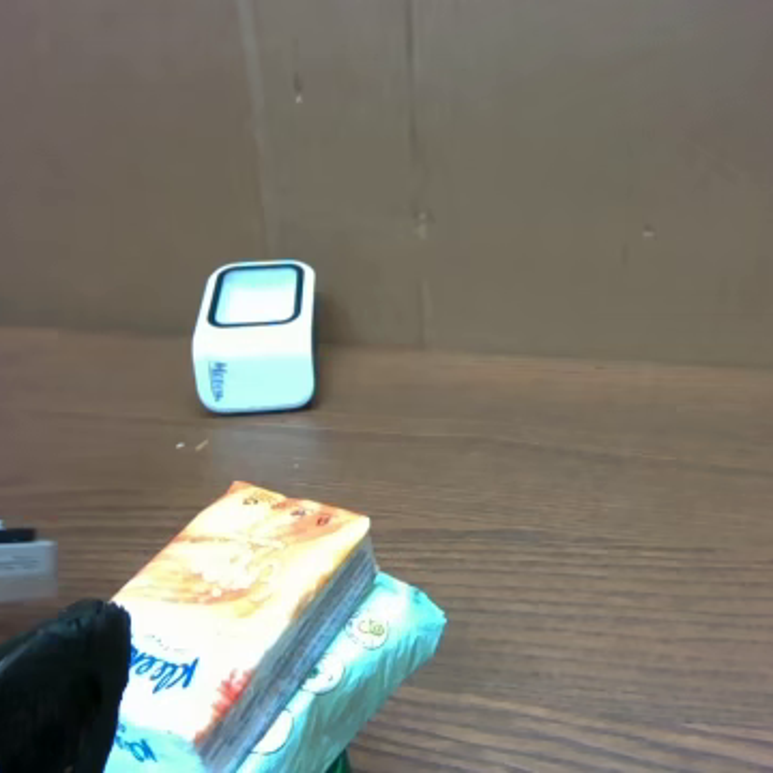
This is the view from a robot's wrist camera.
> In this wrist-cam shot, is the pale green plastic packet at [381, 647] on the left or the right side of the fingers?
left
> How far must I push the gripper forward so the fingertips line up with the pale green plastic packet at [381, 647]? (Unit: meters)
0.076
